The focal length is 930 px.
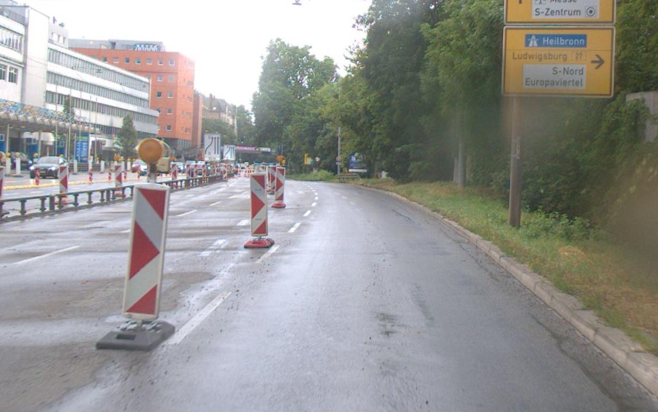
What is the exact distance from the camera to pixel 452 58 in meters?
36.3

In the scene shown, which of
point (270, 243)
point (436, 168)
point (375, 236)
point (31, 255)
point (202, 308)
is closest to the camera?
point (202, 308)

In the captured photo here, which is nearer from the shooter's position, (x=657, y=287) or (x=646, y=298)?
(x=646, y=298)

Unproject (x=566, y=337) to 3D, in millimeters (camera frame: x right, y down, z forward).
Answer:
(2088, 1106, 8147)

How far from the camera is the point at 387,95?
56.0 m

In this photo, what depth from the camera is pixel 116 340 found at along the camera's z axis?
7928 mm

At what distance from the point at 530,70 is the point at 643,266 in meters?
6.96

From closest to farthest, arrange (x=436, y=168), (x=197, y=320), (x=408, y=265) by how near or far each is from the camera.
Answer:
(x=197, y=320)
(x=408, y=265)
(x=436, y=168)

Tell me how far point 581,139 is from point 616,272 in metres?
14.0

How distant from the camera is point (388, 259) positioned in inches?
567

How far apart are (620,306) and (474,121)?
21.0 m

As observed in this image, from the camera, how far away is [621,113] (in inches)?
915

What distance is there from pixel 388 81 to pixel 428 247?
37411mm

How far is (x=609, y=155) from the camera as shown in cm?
2344

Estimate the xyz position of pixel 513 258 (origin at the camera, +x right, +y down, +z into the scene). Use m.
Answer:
(2.72, 0.73, 13.68)

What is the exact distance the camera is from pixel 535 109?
28.7 metres

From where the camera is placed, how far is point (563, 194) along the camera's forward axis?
82.4ft

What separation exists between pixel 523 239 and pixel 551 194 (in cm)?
1003

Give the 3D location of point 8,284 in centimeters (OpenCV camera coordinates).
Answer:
(-383, 89, 1168)

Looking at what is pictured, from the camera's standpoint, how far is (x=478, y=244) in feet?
55.1

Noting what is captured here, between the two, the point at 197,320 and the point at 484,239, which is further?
the point at 484,239

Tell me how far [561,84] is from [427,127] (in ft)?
90.7

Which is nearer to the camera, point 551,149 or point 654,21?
point 551,149
